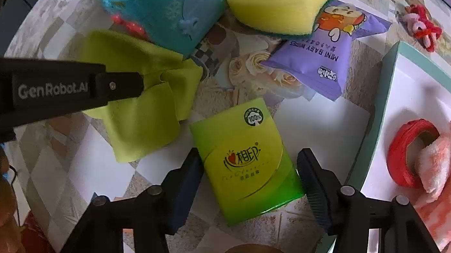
How wide is the green tissue pack, so I know how far to open the claw?
(a) 10 centimeters
(b) 4 centimeters
b
For the log: distance between the yellow sponge at x=281, y=1 and the green tissue pack at x=251, y=172?
(a) 7 centimeters
(b) 11 centimeters
b
